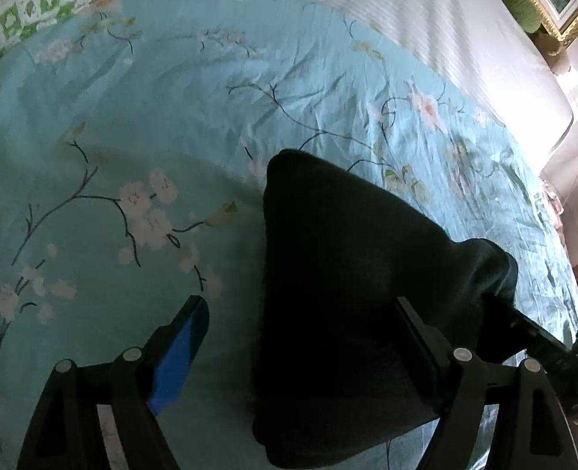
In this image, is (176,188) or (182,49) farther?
(182,49)

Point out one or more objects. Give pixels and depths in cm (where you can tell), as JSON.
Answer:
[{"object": "light blue floral bedspread", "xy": [127, 129], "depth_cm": 18.0}, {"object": "black pants", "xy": [347, 292]}]

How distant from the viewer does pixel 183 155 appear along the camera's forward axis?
7.56 inches

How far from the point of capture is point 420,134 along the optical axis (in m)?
0.37

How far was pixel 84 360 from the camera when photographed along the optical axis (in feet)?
0.35

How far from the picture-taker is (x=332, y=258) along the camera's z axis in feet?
0.39

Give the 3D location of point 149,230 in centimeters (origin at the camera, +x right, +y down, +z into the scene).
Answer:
(-9.0, -0.3, 15.8)

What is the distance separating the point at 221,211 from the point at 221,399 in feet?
0.40

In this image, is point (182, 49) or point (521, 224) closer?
point (182, 49)

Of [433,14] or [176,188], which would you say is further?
[433,14]

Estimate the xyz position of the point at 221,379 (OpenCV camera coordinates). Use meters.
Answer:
(-0.040, 0.083, 0.136)

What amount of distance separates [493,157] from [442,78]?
0.22 meters

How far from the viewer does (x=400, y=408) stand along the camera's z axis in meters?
0.10

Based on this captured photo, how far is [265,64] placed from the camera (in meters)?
0.29

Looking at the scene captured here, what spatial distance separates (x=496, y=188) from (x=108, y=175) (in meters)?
0.60

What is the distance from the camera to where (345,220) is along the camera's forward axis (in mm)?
124

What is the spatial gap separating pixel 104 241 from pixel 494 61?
79.3cm

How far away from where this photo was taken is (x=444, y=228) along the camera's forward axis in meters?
0.29
